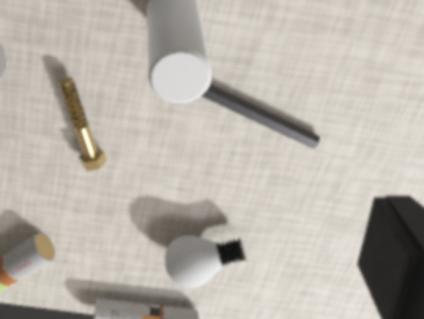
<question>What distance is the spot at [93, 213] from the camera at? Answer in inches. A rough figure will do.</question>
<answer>14</answer>
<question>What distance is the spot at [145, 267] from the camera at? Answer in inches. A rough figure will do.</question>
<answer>16</answer>
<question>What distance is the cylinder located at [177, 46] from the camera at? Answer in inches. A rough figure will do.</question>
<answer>9</answer>
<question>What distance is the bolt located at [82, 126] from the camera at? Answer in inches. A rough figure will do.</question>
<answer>13</answer>
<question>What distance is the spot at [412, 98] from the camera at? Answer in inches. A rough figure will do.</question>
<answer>13</answer>
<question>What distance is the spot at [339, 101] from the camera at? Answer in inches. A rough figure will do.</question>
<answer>13</answer>
